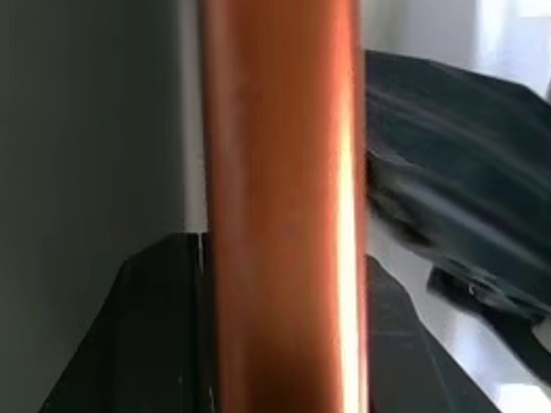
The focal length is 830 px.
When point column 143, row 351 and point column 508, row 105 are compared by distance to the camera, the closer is point column 143, row 351.
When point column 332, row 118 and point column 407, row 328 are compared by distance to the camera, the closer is point column 332, row 118.
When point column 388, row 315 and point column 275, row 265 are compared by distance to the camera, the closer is point column 275, row 265.
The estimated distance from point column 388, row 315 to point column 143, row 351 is 2.4 cm.
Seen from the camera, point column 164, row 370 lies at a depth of 6.9 cm.
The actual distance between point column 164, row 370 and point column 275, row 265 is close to 1.8 cm.
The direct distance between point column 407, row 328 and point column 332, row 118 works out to 2.8 cm.
